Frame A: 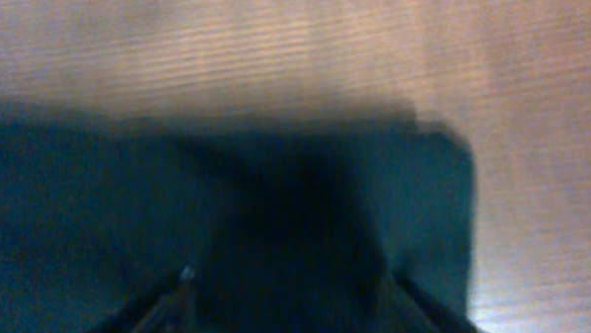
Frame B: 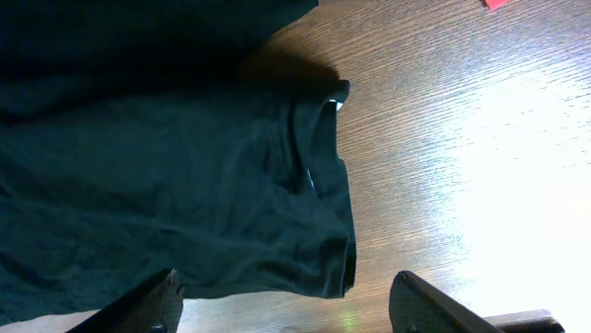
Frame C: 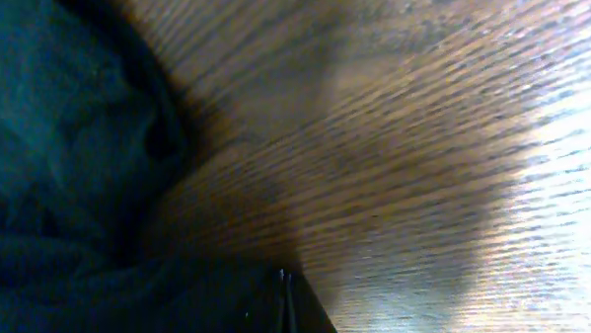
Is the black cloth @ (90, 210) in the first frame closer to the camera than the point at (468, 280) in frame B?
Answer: Yes
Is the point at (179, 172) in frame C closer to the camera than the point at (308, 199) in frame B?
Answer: Yes
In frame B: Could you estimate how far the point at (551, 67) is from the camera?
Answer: 20cm
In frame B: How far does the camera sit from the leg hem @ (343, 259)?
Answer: 27cm
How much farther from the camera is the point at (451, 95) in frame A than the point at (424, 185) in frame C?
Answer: 4cm
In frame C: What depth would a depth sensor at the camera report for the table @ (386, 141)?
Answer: 7cm
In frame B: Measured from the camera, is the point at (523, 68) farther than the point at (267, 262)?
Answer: No
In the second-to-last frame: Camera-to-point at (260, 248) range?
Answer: 27cm
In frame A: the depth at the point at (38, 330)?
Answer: 9cm
